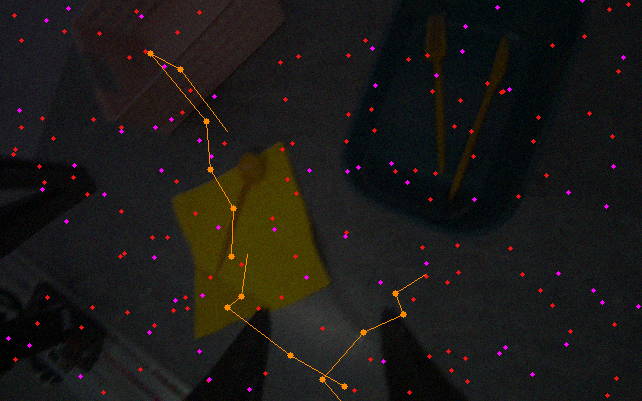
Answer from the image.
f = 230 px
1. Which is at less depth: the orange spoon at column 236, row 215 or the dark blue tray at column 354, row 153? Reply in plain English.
The nearer to the camera, of the orange spoon at column 236, row 215 and the dark blue tray at column 354, row 153, is the dark blue tray.
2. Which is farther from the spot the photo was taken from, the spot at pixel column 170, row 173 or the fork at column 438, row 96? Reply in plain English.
Between the fork at column 438, row 96 and the spot at pixel column 170, row 173, the one that lies farther from the camera is the spot at pixel column 170, row 173.
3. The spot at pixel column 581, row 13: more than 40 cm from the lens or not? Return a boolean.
false
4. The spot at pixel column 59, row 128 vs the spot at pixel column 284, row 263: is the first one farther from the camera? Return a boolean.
true
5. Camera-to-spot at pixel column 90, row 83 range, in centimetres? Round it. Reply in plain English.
From the viewpoint of this photo, the spot at pixel column 90, row 83 is 47 cm away.
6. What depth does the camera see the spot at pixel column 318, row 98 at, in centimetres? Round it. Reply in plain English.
The spot at pixel column 318, row 98 has a depth from the camera of 32 cm.
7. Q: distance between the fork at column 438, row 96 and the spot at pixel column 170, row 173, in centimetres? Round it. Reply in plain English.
The distance from the fork at column 438, row 96 to the spot at pixel column 170, row 173 is 42 cm.
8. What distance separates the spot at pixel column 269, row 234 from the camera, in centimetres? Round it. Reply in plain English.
Along the camera's viewing axis, the spot at pixel column 269, row 234 is 32 cm out.
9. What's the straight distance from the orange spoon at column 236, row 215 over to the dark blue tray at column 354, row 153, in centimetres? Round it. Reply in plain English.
The vector from the orange spoon at column 236, row 215 to the dark blue tray at column 354, row 153 has a length of 20 cm.
